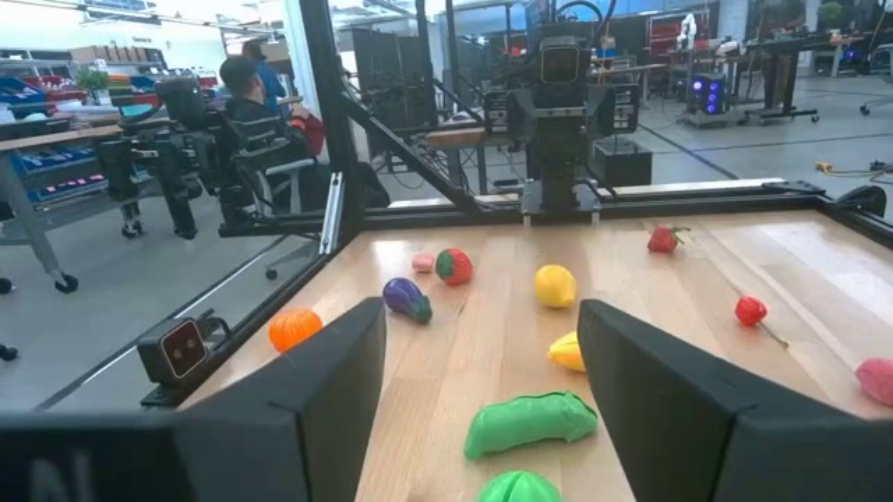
The yellow lemon at (553,280) is at a depth of 47.0 centimetres.
From the hand's current position, the yellow lemon at (553,280) is to the right.
